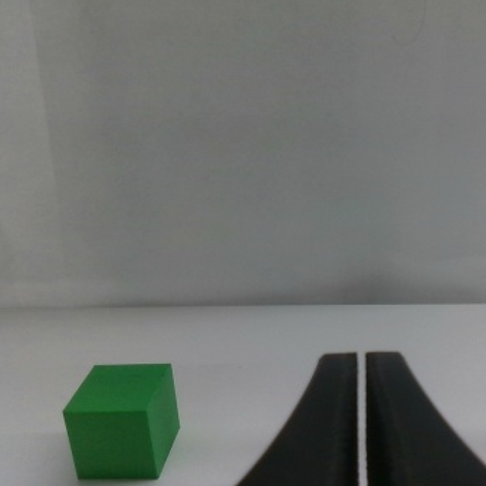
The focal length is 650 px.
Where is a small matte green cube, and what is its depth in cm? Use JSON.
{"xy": [121, 409], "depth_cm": 38.1}
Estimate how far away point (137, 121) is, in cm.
55.4
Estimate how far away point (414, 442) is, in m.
0.084
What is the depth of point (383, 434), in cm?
8.7
